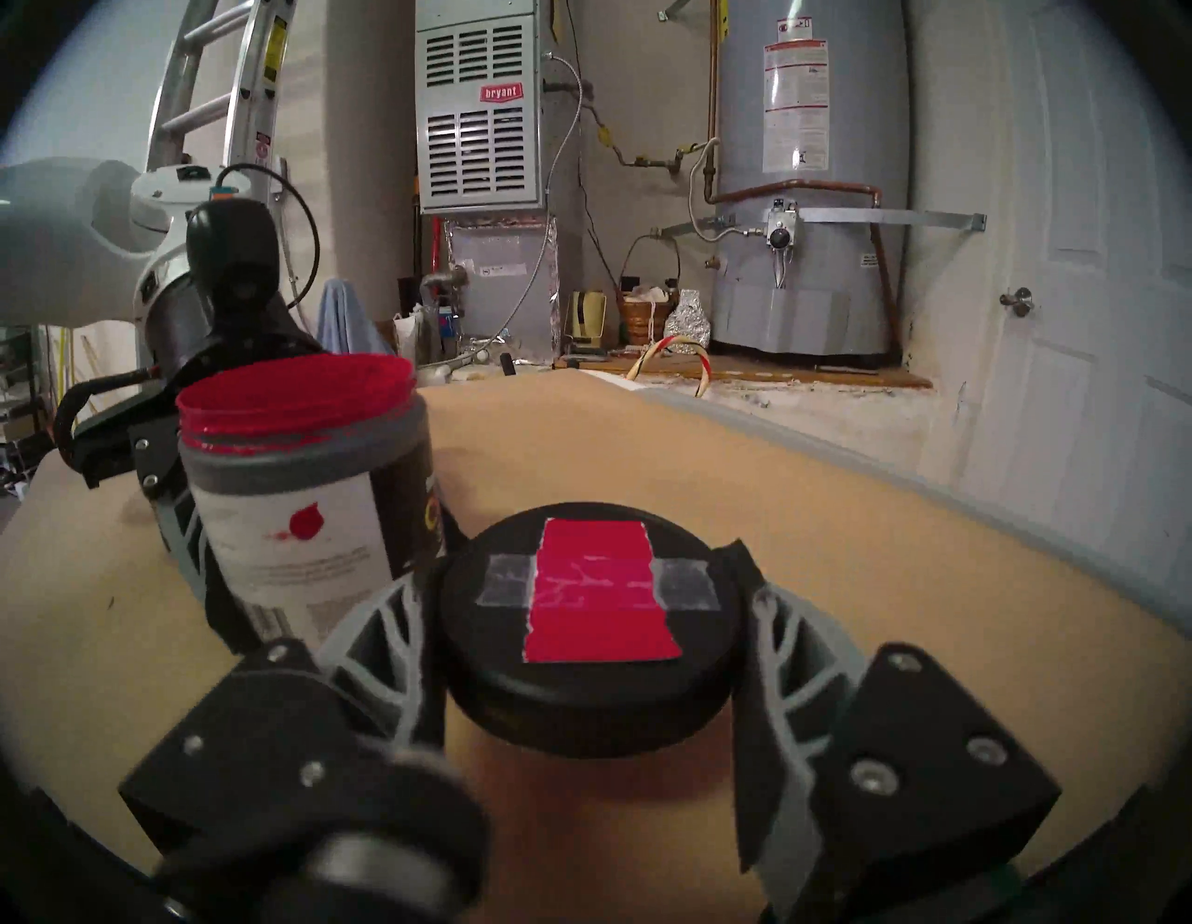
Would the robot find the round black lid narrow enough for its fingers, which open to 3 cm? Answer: Nope
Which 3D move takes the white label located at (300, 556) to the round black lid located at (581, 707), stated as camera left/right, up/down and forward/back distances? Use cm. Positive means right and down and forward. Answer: [+7.0, +1.8, -3.0]
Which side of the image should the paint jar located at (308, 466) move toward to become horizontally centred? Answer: right
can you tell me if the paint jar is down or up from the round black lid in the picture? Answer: up
